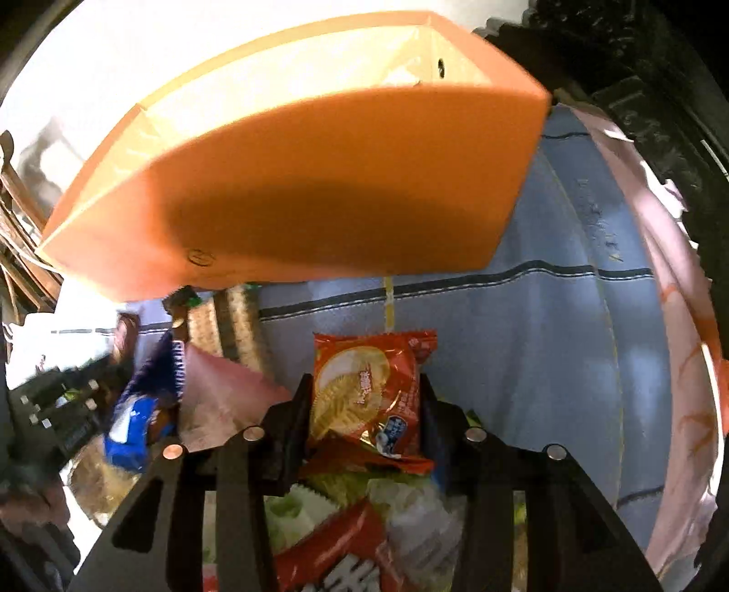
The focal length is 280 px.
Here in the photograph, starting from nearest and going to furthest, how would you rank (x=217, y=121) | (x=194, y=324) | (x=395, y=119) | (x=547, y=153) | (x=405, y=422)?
(x=395, y=119), (x=405, y=422), (x=194, y=324), (x=547, y=153), (x=217, y=121)

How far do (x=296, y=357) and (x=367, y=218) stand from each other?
3.61 inches

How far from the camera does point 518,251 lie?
166 millimetres

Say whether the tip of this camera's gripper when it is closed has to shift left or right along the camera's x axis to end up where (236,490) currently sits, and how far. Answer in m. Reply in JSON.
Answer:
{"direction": "left", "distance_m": 0.033}

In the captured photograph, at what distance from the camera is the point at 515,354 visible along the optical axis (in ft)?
0.472

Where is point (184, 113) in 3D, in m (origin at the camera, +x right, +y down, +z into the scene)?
(-0.207, -0.224, 0.211)

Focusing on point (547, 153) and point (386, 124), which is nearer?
point (386, 124)

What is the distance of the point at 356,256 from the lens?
0.479 ft

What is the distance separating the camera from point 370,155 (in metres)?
0.082

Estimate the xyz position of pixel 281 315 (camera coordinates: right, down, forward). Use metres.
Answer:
(-0.053, 0.004, 0.172)

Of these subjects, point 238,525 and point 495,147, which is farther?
point 495,147

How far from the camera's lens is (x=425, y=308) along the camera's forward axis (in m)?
0.162

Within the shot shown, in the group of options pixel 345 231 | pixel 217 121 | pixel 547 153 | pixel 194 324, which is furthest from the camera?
pixel 217 121

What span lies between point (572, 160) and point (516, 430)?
0.250 metres

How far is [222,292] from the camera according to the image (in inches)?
6.70

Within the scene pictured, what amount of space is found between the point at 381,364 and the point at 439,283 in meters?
0.081

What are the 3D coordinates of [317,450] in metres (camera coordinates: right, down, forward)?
(-0.017, 0.050, 0.089)

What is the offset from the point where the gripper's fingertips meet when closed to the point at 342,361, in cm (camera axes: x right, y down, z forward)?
(-1.0, -1.6, -2.1)

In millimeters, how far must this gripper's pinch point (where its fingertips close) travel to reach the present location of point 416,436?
42

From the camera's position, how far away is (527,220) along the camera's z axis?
174 mm

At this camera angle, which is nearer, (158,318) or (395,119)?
(395,119)

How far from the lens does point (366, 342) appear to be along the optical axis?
0.112m

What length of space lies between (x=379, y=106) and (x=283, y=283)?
135 millimetres

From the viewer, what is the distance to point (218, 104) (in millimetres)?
215

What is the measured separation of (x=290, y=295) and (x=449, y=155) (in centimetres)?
12.9

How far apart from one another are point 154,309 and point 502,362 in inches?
10.38

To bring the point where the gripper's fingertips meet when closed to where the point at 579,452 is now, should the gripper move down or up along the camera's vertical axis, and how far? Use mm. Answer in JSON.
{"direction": "down", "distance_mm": 49}
